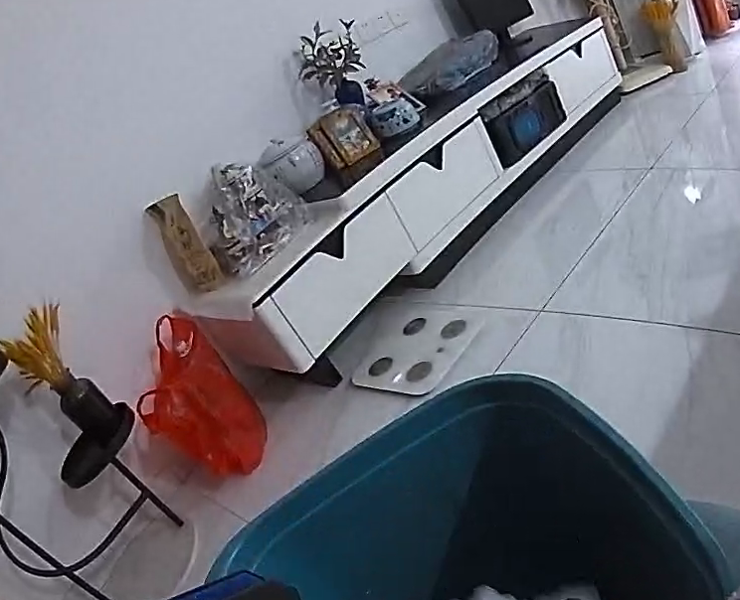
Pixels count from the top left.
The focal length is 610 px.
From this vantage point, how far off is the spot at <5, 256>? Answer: 4.4 feet
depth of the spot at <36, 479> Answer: 4.3 feet
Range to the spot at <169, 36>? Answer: 5.3 feet
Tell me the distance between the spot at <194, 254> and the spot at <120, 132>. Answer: 1.3 feet
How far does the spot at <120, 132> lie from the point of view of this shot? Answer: 5.0 feet
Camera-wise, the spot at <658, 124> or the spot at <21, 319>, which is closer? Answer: The spot at <21, 319>
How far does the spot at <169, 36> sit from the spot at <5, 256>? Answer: 2.5 feet
